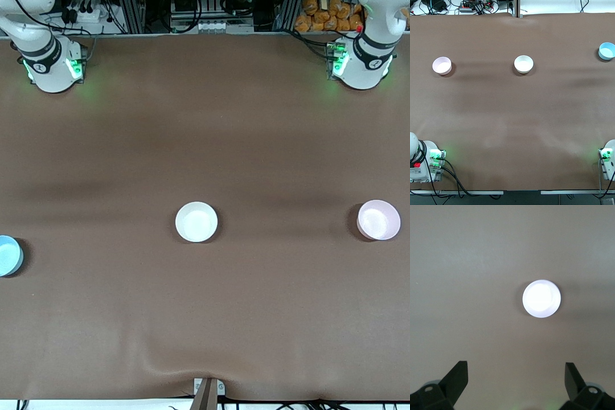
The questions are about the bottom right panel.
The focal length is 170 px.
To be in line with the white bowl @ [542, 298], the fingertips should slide 61mm right.
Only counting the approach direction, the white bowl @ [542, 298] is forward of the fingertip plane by 404mm.
